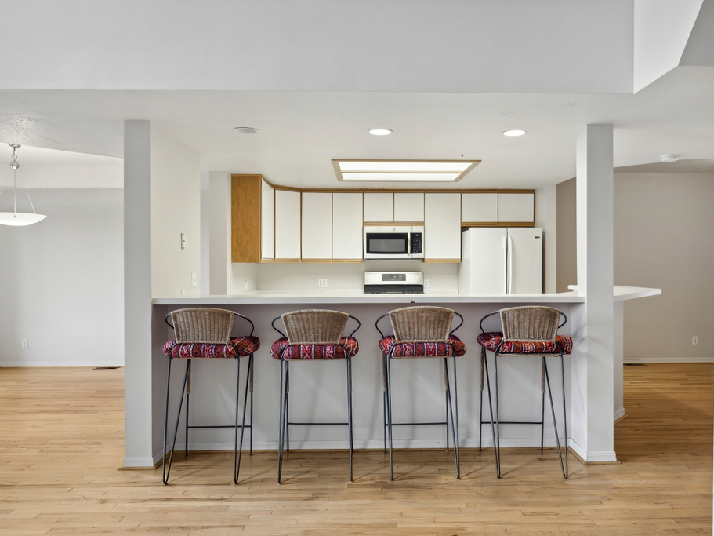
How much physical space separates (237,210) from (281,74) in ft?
8.66

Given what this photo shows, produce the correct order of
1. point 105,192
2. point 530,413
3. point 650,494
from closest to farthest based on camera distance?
point 650,494
point 530,413
point 105,192

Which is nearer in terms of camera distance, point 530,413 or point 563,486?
point 563,486

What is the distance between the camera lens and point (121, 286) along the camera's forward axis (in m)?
6.13

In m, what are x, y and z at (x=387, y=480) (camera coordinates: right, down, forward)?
(0.17, 1.20, 2.84)

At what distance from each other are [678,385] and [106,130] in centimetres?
538

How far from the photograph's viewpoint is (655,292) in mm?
3701

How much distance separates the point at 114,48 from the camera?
253cm

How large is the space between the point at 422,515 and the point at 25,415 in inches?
138

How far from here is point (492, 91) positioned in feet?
8.33

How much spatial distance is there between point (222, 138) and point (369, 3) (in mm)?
1480

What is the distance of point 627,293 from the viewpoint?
350cm

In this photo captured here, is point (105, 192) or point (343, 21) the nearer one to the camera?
point (343, 21)

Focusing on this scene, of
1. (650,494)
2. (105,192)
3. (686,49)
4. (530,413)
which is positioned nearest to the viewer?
(686,49)

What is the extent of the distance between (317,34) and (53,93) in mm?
1375

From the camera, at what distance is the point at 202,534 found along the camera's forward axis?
90.6 inches

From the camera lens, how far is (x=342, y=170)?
444 centimetres

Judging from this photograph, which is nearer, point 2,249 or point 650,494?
point 650,494

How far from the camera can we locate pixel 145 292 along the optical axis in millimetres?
3084

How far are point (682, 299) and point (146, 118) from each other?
582cm

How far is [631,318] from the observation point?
226 inches

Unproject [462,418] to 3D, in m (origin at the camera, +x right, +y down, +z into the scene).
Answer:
(0.70, 1.00, 3.34)

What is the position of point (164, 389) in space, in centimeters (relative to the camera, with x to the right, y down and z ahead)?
(-125, 79, 330)
